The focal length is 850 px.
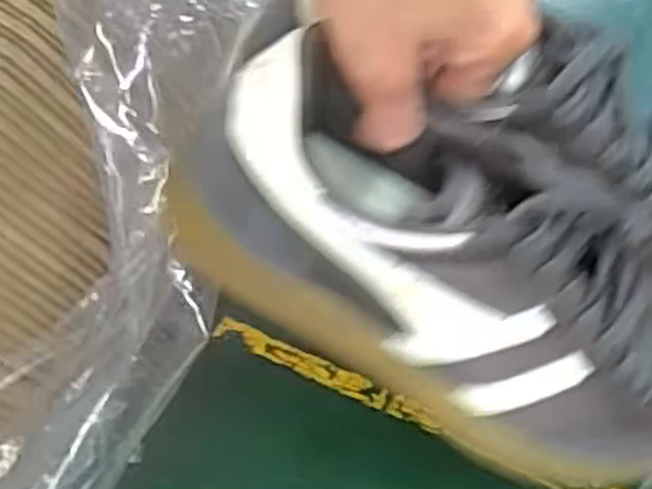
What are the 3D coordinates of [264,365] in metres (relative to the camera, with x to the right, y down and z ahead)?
(-0.034, 0.069, 0.487)

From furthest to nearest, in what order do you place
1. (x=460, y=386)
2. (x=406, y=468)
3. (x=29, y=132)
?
(x=406, y=468), (x=29, y=132), (x=460, y=386)

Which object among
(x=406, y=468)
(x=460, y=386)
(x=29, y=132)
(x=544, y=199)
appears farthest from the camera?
(x=406, y=468)

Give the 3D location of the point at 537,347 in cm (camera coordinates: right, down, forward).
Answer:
(8.3, 4.1, 32.6)

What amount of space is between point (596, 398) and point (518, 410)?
36 mm

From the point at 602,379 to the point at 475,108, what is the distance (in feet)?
0.399

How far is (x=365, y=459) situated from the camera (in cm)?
45.5

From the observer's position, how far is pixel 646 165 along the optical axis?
0.354 m

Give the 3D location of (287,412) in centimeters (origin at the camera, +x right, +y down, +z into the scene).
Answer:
(-2.0, 9.3, 47.2)

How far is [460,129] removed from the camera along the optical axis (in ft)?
1.064

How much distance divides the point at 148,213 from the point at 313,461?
17.1cm

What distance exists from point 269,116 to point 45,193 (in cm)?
16.6

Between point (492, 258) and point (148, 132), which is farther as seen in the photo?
point (148, 132)

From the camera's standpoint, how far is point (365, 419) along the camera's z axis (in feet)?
1.534

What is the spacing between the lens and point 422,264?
12.07 inches

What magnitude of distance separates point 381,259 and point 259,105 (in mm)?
68

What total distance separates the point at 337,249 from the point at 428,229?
0.107ft

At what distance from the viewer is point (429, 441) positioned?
1.499 ft

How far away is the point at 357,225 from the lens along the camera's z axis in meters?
0.297

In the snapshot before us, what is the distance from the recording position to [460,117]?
33.0 centimetres

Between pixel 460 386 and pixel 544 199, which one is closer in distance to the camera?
pixel 544 199

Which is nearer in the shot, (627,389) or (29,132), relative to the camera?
(627,389)

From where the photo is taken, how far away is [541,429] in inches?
13.35
